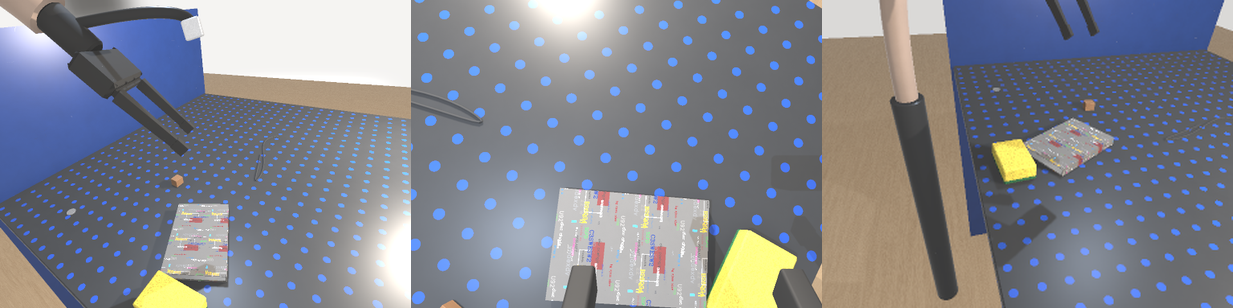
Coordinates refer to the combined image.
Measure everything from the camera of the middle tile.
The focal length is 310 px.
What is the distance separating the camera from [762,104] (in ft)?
1.341

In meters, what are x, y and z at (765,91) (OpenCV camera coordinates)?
(0.207, -0.087, 0.413)

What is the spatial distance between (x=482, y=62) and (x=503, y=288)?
0.920 feet

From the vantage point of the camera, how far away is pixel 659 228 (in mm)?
356

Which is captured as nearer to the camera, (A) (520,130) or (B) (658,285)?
(B) (658,285)

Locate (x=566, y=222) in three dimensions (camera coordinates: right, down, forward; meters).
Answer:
(-0.057, 0.079, 0.356)

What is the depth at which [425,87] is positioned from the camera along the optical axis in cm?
40.4

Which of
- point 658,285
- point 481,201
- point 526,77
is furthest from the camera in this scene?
point 526,77

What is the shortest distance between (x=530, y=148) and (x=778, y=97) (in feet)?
1.115

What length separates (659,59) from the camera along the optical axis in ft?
1.375

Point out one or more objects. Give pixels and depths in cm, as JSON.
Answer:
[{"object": "sponge", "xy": [749, 273], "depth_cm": 33.3}, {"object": "book", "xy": [633, 248], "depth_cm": 35.1}]

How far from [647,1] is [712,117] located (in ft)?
0.633

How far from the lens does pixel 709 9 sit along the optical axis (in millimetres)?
437

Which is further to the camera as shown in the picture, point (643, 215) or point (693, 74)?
point (693, 74)

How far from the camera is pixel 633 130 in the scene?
1.306 ft

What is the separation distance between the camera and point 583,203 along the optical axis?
361mm

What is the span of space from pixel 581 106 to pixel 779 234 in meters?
0.301

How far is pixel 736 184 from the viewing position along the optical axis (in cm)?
38.6
